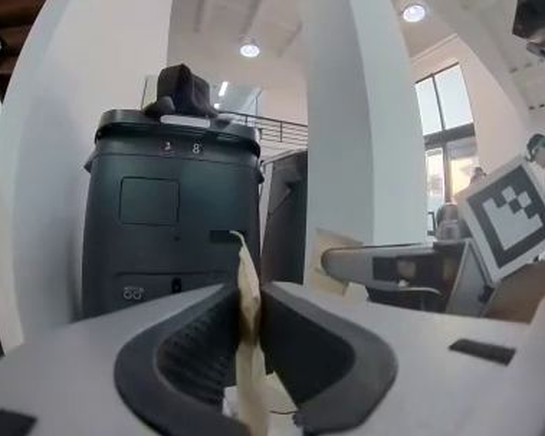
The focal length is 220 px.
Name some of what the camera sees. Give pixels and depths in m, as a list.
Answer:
- black bin [173, 206]: 0.534 m
- toothbrush handle [246, 356]: 0.109 m

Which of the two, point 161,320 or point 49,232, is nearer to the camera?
point 161,320

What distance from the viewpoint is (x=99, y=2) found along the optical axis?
1.268 ft

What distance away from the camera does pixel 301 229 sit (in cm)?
89.7

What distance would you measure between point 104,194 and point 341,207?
0.591 metres

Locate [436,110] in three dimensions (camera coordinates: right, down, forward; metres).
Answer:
(4.120, -2.467, 4.304)

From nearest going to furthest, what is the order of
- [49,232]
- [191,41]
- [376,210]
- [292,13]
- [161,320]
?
[161,320], [376,210], [49,232], [292,13], [191,41]

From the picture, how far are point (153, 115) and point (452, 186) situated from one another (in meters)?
5.935

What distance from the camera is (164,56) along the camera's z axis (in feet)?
6.644

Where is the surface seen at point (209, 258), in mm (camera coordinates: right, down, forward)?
(-174, 115, 592)

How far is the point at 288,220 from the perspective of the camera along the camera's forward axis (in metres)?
0.949

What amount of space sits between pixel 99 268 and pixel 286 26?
6.445 meters

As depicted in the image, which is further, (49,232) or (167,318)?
(49,232)

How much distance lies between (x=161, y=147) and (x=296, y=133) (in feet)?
21.080

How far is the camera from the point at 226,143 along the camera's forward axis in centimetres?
58.9

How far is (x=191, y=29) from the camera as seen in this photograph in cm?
418.3

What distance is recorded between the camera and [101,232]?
47.1cm

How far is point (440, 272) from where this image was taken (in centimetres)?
14.3
